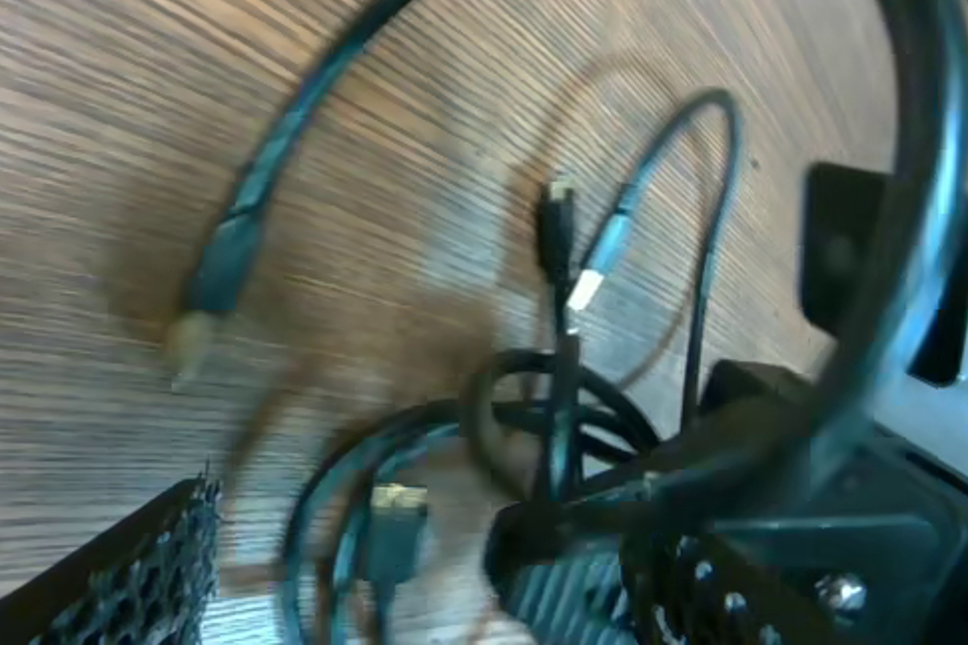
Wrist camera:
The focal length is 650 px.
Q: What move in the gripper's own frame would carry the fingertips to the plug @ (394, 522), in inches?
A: Left 0.3in; down 2.0in; forward 1.9in.
